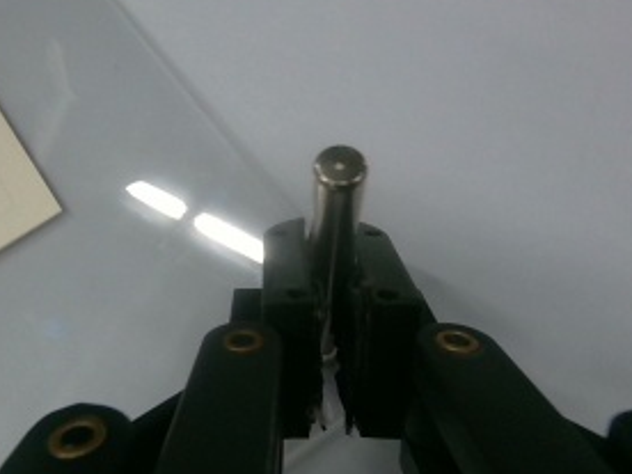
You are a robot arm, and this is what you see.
- Give the depth of the surface at column 587, row 21 relative to the camera.
[a] 0.203 m
[b] 1.062 m
[c] 0.352 m
[d] 0.612 m
- [a]
- Which is farther away in this picture, the surface at column 582, row 186 or the surface at column 111, row 417?
[a] the surface at column 582, row 186
[b] the surface at column 111, row 417
- [a]
- How much is the distance from the surface at column 585, row 149 to the surface at column 582, row 186 in m?
- 0.015 m
- nearer the camera? the surface at column 461, row 298 or the surface at column 525, row 5
[a] the surface at column 525, row 5
[b] the surface at column 461, row 298
- [b]
- How far away from the viewer does the surface at column 585, row 149 sit?
[a] 0.111 m
[b] 0.173 m
- [b]
- From the camera's point of view, is the surface at column 56, row 138 more than 0.38 m away?
[a] Yes
[b] No
- [b]
- How much distance lies between the surface at column 111, row 417 and the surface at column 587, row 21, point to point?
[a] 0.104 m
[b] 0.049 m
[c] 0.221 m
- [c]
